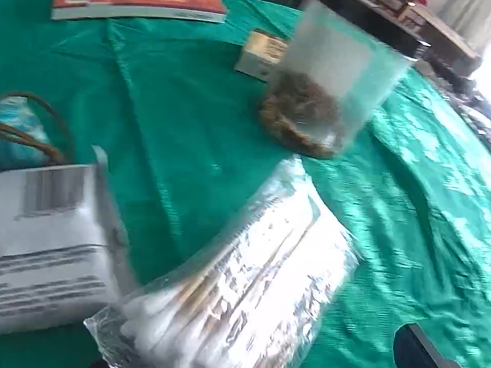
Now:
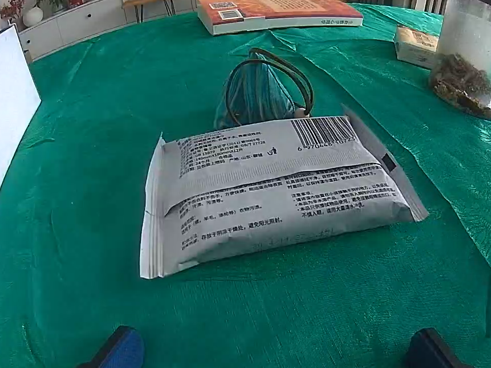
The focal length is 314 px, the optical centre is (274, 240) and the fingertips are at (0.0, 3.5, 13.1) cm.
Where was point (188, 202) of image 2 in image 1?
out of view
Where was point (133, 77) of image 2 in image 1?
out of view
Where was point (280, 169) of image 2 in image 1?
out of view
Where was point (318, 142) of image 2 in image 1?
[40, 209]
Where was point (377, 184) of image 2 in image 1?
[83, 276]
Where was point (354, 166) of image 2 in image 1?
[63, 249]
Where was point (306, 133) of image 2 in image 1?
[33, 194]
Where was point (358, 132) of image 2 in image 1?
[98, 191]
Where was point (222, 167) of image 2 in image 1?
out of view
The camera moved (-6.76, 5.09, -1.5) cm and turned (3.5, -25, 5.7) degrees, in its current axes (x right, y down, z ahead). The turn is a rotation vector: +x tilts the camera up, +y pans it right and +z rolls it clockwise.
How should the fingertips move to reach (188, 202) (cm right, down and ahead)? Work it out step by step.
Same point in image 1: out of view, so can't triangulate
Depth by eye ≈ 13.1 cm
Right of the camera = (x − centre x) × depth / focal length = (188 − 274) × 13.1 / 314 = -3.6 cm
Down from the camera = (y − centre y) × depth / focal length = (202 − 240) × 13.1 / 314 = -1.6 cm
From the fingertips = (right, down, depth) − fingertips = (-3.6, -1.6, 13.1) − (0.0, 3.5, 13.1) = (-3.6, -5.1, 0.0) cm
Between the fingers? no
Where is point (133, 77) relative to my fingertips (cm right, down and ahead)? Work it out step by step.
Same point in image 1: out of view, so can't triangulate
Depth by eye ≈ 25.2 cm
Right of the camera ≈ -13.7 cm
Down from the camera ≈ -15.9 cm
From the fingertips = (right, down, depth) − fingertips = (-13.7, -15.9, 25.2) − (0.0, 3.5, 13.1) = (-13.7, -19.4, 12.1) cm
Between the fingers? no
